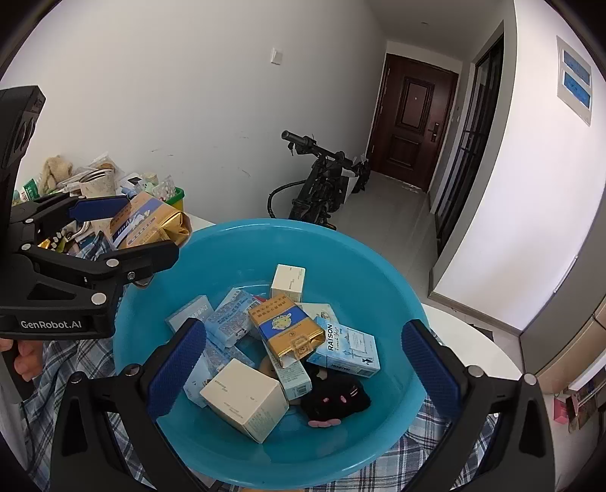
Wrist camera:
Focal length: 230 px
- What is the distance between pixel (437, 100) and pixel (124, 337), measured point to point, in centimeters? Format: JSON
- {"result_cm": 419.5}
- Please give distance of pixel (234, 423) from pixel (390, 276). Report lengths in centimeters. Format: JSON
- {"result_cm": 25.2}
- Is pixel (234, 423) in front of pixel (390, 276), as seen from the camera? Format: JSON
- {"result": true}
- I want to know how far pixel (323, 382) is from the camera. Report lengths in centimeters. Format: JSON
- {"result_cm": 21.1}
